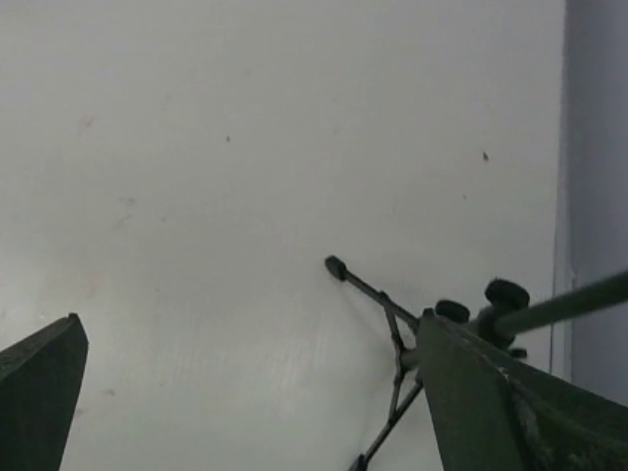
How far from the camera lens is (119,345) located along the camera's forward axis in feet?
1.365

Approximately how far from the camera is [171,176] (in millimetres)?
461

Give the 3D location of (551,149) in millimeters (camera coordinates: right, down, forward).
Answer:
(203, -74, 516)

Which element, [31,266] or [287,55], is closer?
[31,266]

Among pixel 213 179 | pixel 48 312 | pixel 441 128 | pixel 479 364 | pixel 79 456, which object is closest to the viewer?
pixel 479 364

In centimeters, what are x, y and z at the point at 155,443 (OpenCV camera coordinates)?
(-11.1, 14.6, 40.0)

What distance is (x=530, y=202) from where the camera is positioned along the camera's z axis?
498mm

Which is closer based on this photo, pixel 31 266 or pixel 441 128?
pixel 31 266

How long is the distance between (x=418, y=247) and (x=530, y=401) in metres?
0.387

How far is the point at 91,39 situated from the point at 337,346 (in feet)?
1.078

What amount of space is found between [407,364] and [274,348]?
0.097 m

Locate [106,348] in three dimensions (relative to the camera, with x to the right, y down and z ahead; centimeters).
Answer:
(-15.1, 8.2, 41.4)

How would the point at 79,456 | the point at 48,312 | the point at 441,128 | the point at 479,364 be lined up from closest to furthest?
the point at 479,364 → the point at 79,456 → the point at 48,312 → the point at 441,128

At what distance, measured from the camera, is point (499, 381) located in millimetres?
98

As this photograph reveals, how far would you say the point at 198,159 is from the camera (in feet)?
1.536

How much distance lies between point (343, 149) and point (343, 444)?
233mm

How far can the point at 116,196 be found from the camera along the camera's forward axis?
1.474 ft

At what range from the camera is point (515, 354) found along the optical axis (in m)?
0.450

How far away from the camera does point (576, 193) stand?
0.511 meters

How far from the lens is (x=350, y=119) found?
49.8cm

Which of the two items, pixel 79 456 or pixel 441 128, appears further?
pixel 441 128

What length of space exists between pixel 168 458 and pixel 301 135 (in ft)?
0.886

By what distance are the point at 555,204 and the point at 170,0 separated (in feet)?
1.229
